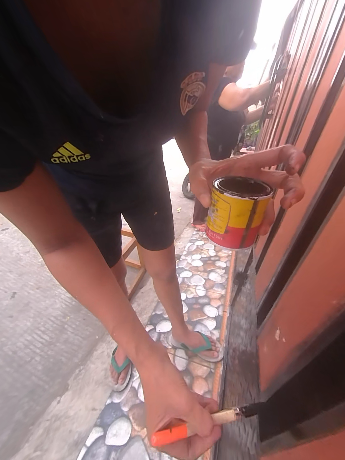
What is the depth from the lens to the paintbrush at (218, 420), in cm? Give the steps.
Edges: (150, 440), (263, 403)
True span parallel to the image plane ≈ 14.5 cm
Span in pixels = √((263 - 150)² + (440 - 403)²) = 119 px
Focal length ≈ 170 px
Depth = focal length × true span / span in pixels = 170 × 14.5 / 119 = 20.7 cm
